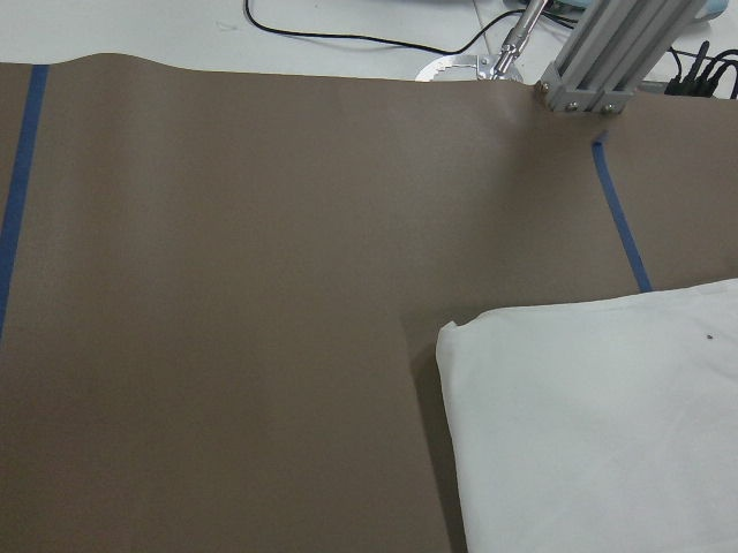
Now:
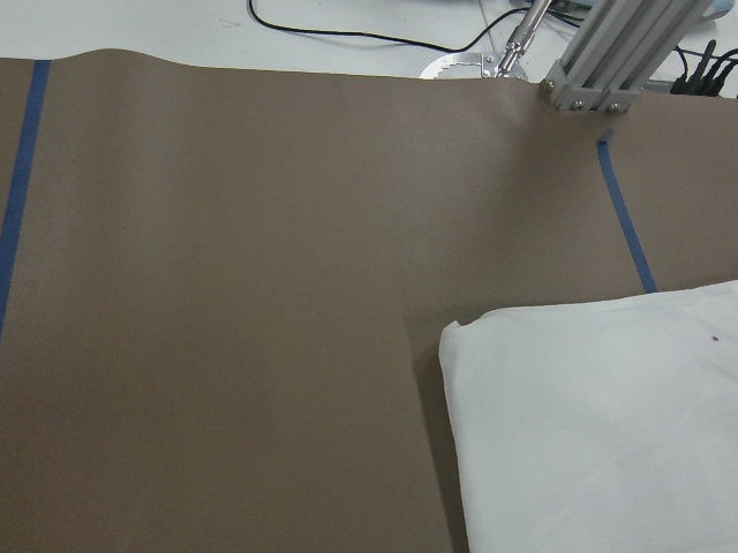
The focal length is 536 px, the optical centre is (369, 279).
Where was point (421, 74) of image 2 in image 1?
[417, 76]
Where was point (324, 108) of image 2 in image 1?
[321, 111]
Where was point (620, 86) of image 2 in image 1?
[615, 88]
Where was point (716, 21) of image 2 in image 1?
[710, 22]
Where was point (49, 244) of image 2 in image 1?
[47, 247]
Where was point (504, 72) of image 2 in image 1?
[499, 73]
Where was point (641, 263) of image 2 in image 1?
[636, 262]
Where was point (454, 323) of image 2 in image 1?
[451, 323]
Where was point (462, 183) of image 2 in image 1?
[459, 185]
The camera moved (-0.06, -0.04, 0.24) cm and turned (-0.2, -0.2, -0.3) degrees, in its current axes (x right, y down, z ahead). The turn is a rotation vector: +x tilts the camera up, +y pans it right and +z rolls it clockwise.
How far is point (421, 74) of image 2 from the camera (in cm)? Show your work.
Match in image 1: (417, 76)
Lens distortion: small
With the camera's turn undone = (417, 76) rotated by (0.2, 0.2, 0.3) degrees = (420, 74)
Parallax in x = 420 − 421 = -1 px, too small to triangulate
Depth by eye ≈ 56.4 cm
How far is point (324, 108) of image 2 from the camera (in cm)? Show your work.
Match in image 1: (321, 111)
Lens distortion: small
With the camera's turn undone = (321, 111) rotated by (0.2, 0.2, 0.3) degrees = (324, 109)
Parallax in y = 109 − 108 = 1 px, too small to triangulate
Depth by eye ≈ 38.1 cm
